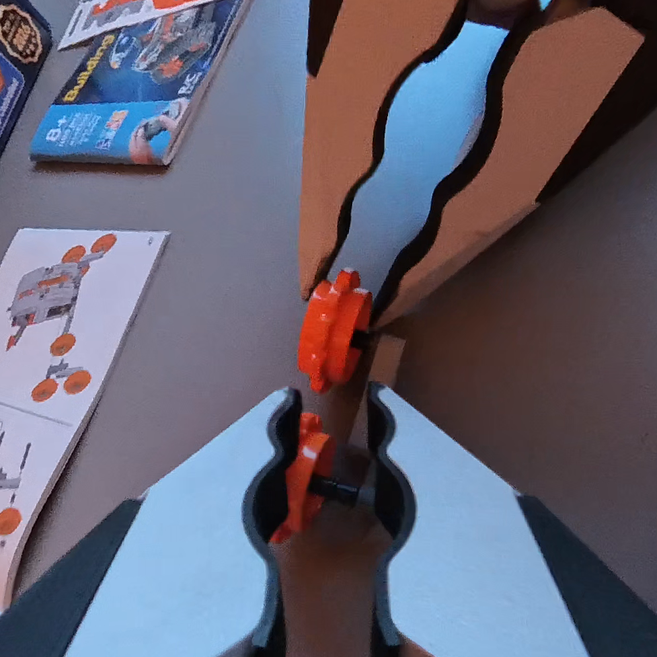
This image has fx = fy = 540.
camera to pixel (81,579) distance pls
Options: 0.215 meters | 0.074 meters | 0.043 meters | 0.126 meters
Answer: 0.074 meters
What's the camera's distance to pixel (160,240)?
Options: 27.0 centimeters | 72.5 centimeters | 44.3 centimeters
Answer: 27.0 centimeters
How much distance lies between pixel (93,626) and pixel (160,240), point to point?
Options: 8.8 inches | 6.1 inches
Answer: 8.8 inches
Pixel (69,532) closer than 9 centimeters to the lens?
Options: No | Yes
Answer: No
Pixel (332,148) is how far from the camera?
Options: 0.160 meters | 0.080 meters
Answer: 0.160 meters
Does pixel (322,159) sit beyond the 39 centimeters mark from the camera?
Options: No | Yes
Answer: No
